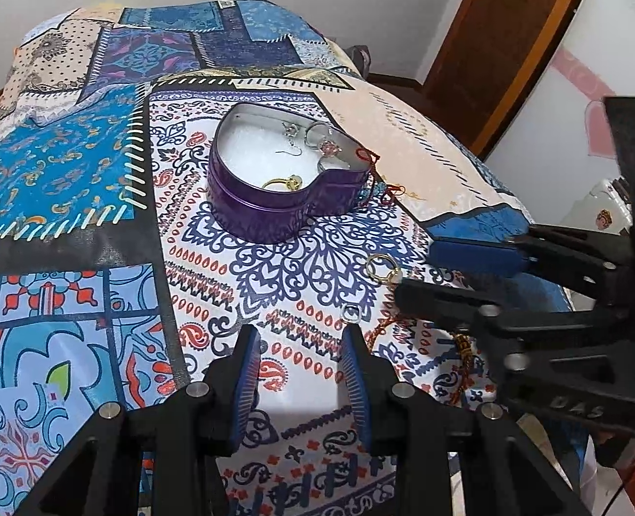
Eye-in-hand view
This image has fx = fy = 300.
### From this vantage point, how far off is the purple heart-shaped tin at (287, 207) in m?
Roughly 0.142 meters

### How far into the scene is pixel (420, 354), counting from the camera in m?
Roughly 0.136 meters

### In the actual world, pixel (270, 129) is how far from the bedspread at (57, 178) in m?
Roughly 0.163 meters

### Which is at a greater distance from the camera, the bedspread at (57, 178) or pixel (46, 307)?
The bedspread at (57, 178)

